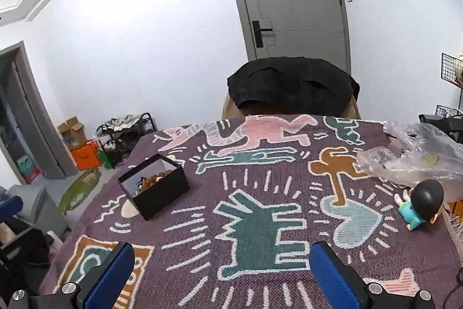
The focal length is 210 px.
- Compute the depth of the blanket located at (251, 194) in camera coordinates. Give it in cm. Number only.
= 38.8
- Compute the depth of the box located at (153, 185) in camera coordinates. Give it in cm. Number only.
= 37.4
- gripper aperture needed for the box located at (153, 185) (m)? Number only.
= 0.119
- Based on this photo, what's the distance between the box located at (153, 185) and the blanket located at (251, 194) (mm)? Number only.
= 182
